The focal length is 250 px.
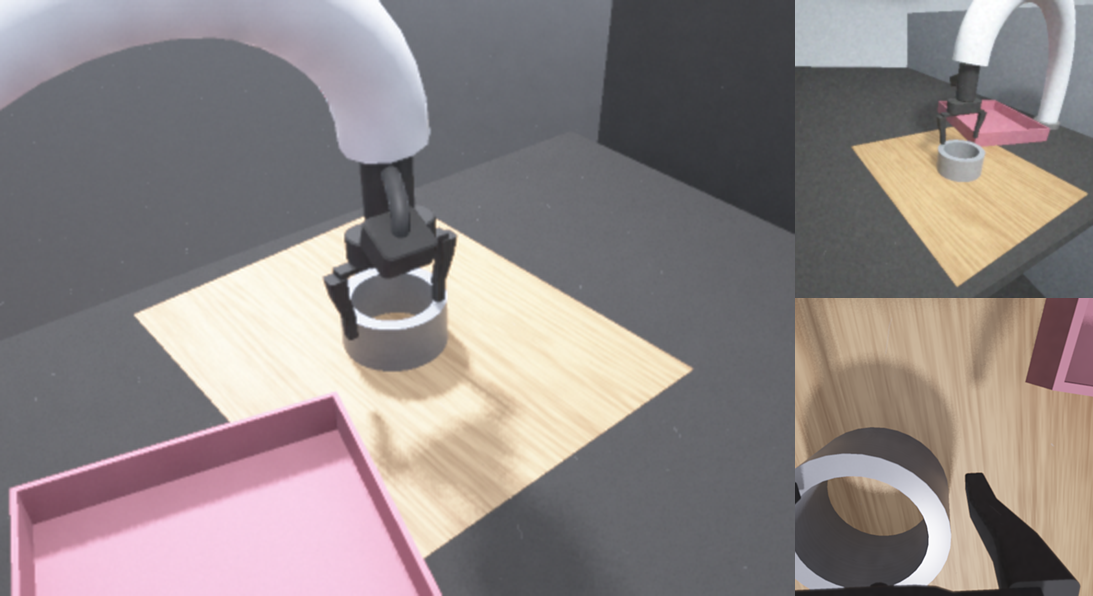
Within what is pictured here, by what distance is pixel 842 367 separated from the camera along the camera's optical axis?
151 millimetres

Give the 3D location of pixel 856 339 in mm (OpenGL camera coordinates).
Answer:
(-52, 63, -145)

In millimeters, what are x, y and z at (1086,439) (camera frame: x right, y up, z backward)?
(97, 5, -167)

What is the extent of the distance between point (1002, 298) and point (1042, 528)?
16.3cm

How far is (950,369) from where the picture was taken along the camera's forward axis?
0.496ft

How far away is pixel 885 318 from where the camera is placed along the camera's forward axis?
142 millimetres

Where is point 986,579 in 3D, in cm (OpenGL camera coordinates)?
(3.6, -11.3, -21.0)

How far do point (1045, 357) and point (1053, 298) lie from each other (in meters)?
0.031

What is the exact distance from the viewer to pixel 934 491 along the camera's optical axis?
0.129 m

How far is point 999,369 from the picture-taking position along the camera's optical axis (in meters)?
0.151

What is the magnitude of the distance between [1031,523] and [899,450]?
121 millimetres

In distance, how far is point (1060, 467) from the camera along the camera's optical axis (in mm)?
174

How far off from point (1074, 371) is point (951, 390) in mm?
75

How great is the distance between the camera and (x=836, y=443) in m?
0.138

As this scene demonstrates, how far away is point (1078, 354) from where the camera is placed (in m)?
0.146

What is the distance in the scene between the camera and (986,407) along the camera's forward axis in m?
0.160
